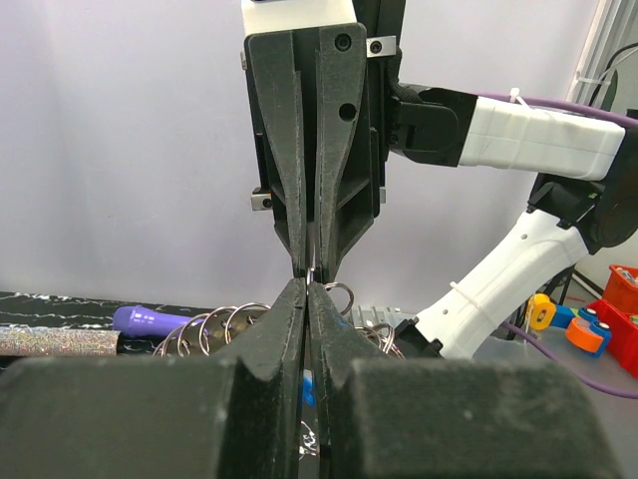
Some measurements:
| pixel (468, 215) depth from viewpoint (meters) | 0.68 |
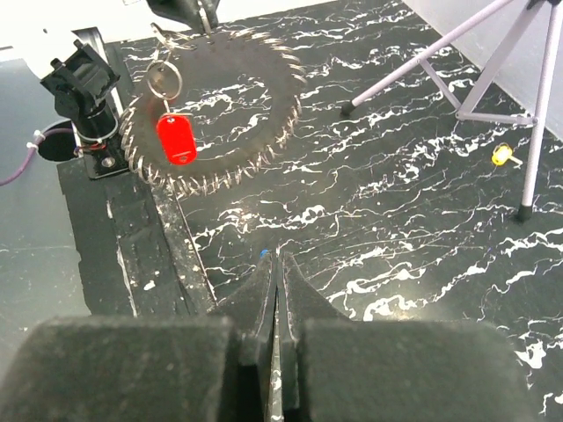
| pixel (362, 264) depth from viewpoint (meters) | 0.50 |
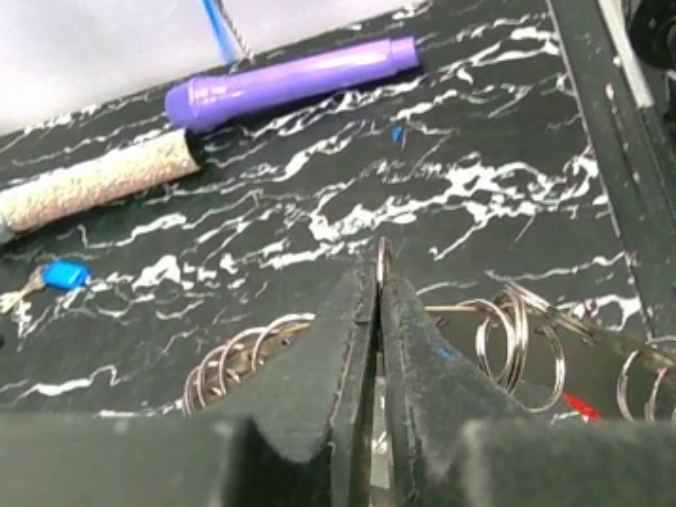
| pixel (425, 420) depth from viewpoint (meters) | 0.07 |
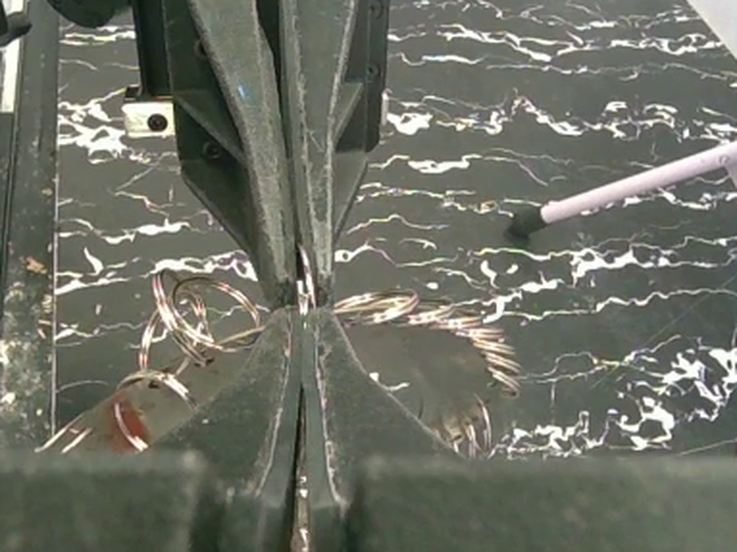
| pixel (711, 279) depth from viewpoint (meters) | 0.61 |
